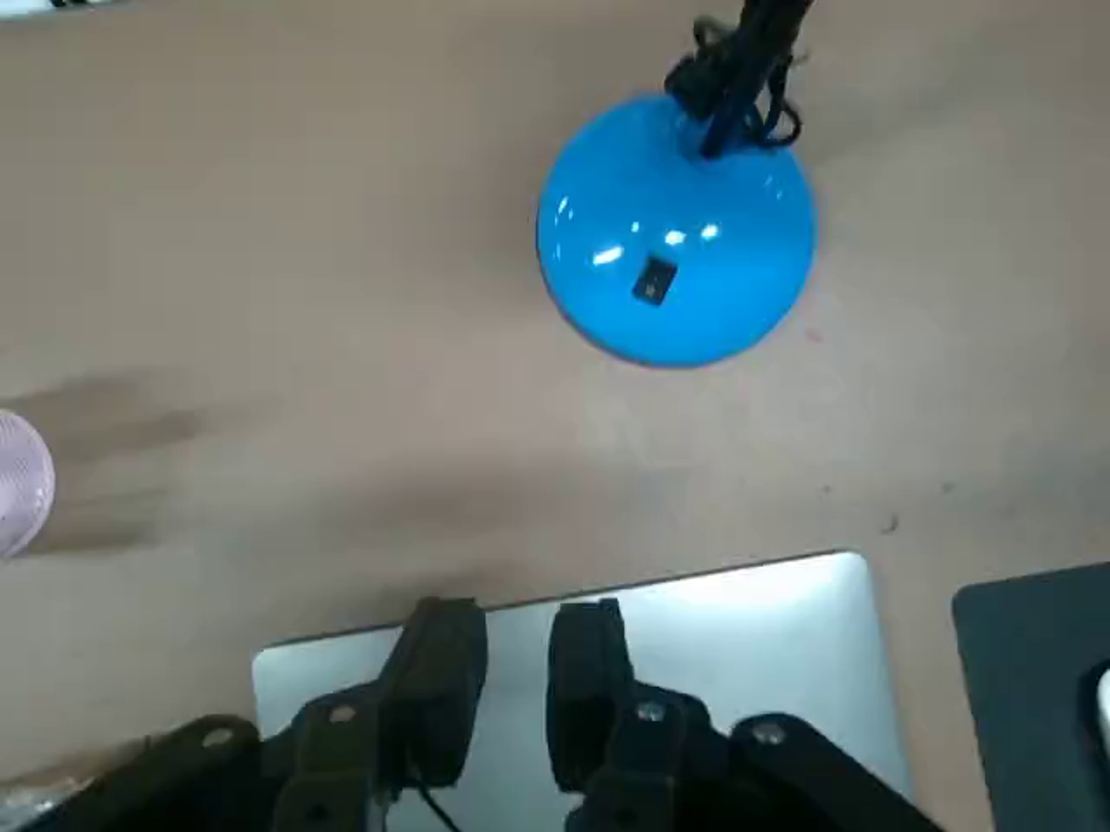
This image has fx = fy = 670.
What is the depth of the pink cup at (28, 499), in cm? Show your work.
Real size ≈ 6.1 cm
Opposite edges: (28, 422), (28, 543)
Apparent size = 543 - 422 = 121 px
Distance = focal length · real size / apparent size = 670 · 6.1 / 121 = 33.8 cm
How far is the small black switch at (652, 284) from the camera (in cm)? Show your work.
Real size ≈ 1.9 cm
Opposite edges: (645, 300), (664, 261)
Apparent size = √((664 - 645)² + (300 - 261)²) = 43 px
Distance = focal length · real size / apparent size = 670 · 1.9 / 43 = 29.6 cm
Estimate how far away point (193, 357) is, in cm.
34.2
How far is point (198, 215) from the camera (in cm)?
34.6
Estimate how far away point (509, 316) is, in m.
0.342
